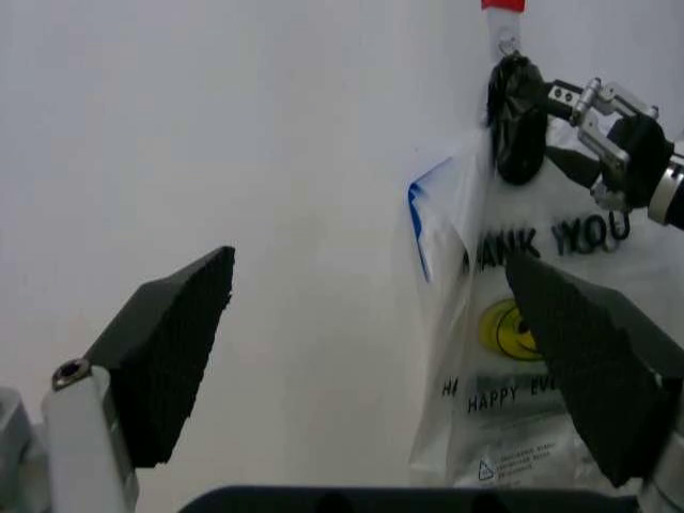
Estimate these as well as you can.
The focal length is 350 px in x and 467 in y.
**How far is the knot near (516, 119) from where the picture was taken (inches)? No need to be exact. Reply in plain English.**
The z-distance from the camera to the knot near (516, 119) is 17 in.

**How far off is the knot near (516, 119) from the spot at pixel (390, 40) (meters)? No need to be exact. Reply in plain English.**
The real-world distance between the spot at pixel (390, 40) and the knot near (516, 119) is approximately 0.17 m.

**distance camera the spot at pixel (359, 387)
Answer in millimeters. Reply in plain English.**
The distance from the camera to the spot at pixel (359, 387) is 466 mm.

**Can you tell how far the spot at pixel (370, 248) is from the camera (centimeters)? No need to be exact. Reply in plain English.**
Measured from the camera, the spot at pixel (370, 248) is 45 cm away.

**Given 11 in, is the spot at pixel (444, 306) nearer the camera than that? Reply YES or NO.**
NO

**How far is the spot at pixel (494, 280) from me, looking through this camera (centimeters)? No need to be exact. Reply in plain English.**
In camera coordinates, the spot at pixel (494, 280) has a depth of 45 cm.

